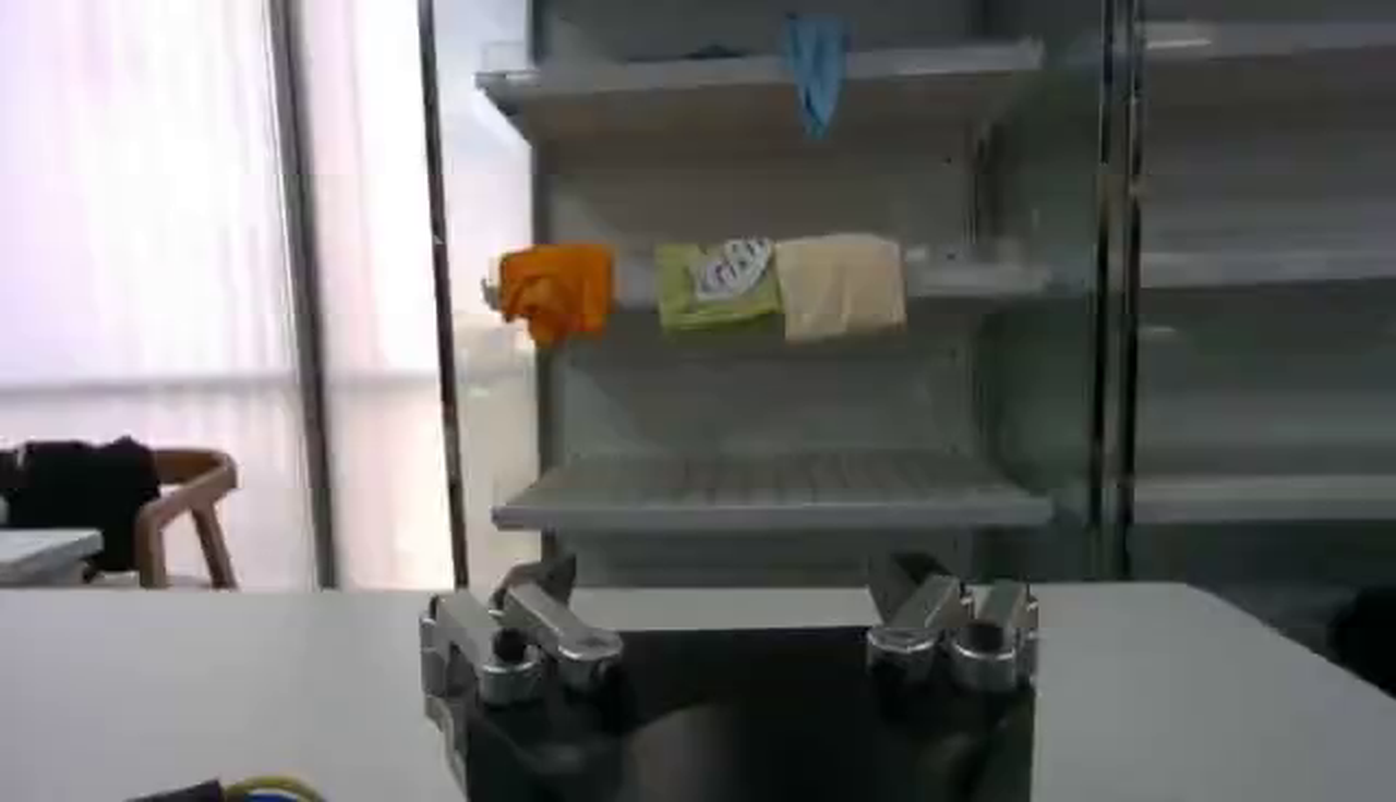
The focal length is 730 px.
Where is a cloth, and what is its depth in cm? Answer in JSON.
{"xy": [840, 269], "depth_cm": 112.2}
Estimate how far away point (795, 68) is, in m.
1.12
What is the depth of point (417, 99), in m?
1.76
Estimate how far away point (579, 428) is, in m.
1.57
